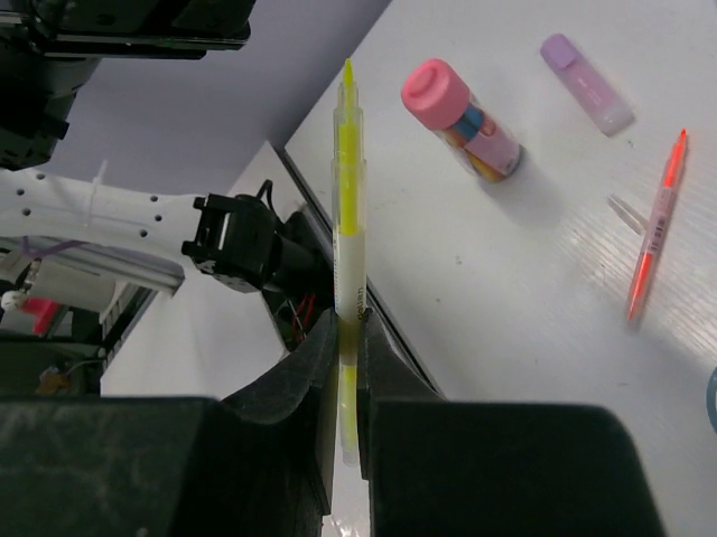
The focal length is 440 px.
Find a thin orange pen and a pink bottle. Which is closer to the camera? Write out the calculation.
Thin orange pen: pixel (655, 224), depth ~ 29.0 cm
Pink bottle: pixel (458, 119), depth ~ 32.6 cm
Comparison: 29.0 < 32.6
Answer: thin orange pen
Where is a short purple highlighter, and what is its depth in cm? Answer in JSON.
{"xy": [586, 85], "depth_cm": 35.1}
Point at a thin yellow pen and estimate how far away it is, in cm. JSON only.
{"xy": [348, 224], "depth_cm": 12.2}
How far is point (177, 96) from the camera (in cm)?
61.8
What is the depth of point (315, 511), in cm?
7.4
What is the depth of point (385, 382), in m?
0.09
